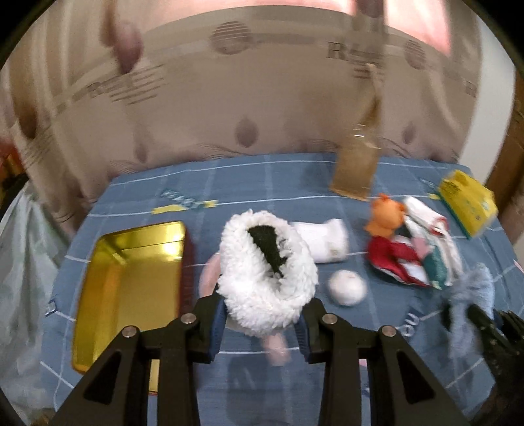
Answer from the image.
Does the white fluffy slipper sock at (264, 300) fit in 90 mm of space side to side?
yes

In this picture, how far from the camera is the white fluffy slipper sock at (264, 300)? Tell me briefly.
95 mm.

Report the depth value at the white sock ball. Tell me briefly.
210 mm.

